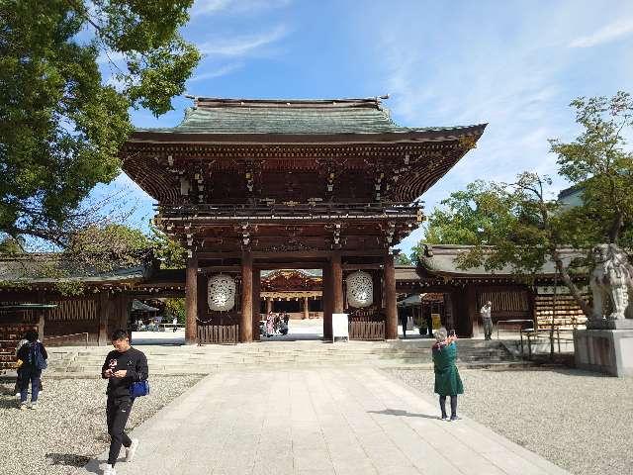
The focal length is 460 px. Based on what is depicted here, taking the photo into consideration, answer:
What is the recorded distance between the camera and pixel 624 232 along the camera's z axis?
17.4 meters

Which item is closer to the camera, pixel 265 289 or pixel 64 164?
pixel 64 164

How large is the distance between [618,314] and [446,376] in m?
8.71

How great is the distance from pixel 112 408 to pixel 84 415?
442 cm

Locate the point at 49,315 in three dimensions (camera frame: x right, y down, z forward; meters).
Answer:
(-12.73, 3.71, 22.00)

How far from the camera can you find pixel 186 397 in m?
10.1

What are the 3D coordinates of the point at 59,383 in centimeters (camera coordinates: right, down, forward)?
(-727, 413, 1305)

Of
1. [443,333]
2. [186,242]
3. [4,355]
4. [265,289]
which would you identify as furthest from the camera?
[265,289]

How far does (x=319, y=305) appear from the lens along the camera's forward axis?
55.8m

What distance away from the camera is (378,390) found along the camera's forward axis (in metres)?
10.9

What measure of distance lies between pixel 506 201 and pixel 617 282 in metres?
4.52

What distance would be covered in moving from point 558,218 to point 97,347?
1901cm

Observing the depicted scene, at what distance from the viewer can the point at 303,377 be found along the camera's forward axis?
13117 mm

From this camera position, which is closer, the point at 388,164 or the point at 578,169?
the point at 578,169

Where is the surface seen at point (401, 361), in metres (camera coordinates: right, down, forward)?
(2.89, 4.24, 15.74)

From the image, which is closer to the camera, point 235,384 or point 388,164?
point 235,384

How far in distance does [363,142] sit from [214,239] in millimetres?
7332

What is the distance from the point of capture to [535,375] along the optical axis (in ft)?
44.4

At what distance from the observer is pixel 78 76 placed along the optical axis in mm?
9453

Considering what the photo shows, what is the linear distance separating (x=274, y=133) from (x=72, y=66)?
29.2 feet

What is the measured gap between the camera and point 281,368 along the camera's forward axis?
15.1 meters

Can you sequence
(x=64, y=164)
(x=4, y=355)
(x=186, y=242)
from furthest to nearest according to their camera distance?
1. (x=186, y=242)
2. (x=4, y=355)
3. (x=64, y=164)

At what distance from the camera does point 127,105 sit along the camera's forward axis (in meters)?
10.5
